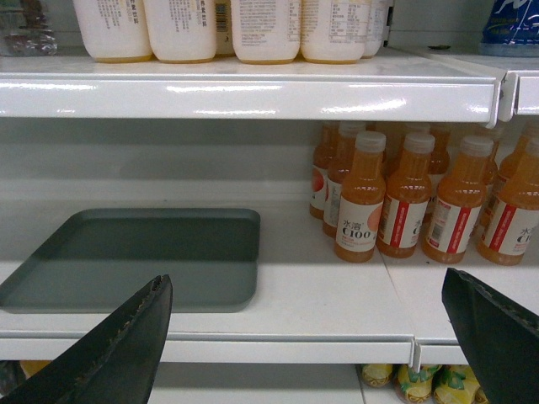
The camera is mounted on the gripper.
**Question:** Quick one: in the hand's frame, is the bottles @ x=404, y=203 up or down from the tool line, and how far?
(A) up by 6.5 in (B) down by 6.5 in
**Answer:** (B)

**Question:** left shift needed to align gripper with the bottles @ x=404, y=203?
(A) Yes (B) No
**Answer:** (B)

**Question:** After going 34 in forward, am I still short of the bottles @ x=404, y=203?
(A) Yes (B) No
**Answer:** (B)

